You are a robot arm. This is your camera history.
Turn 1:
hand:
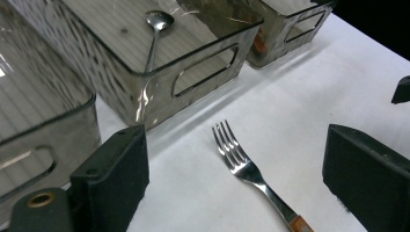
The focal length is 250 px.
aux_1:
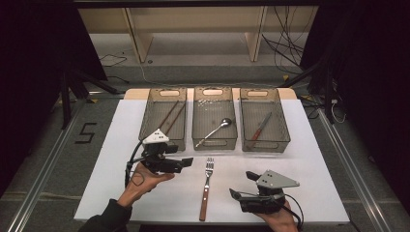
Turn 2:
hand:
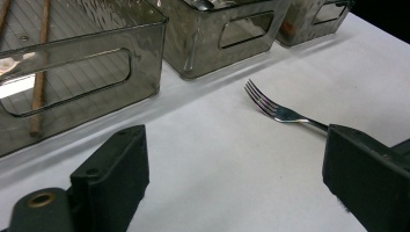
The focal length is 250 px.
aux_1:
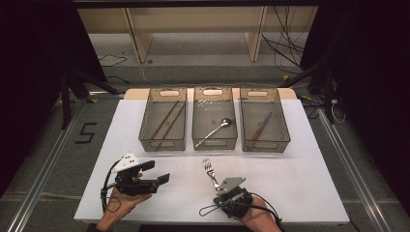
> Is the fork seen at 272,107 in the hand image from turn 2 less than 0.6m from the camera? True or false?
true
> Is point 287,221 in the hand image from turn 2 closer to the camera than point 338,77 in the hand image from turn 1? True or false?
true
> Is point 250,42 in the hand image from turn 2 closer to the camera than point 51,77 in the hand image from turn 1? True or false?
false
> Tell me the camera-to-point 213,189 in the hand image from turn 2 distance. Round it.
~0.19m
